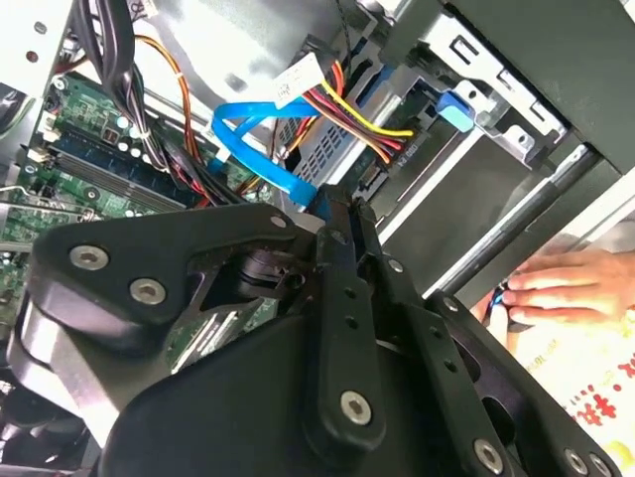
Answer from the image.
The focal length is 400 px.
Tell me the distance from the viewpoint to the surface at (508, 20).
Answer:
13.3 cm
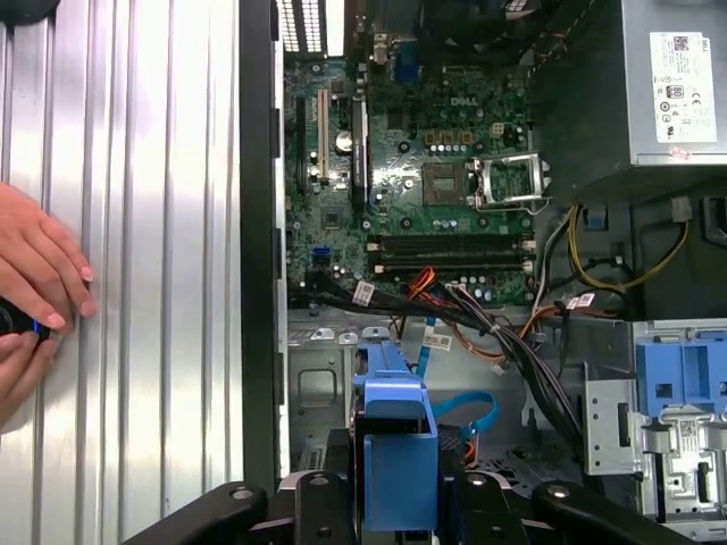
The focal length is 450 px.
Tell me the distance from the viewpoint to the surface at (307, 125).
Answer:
43.2 cm
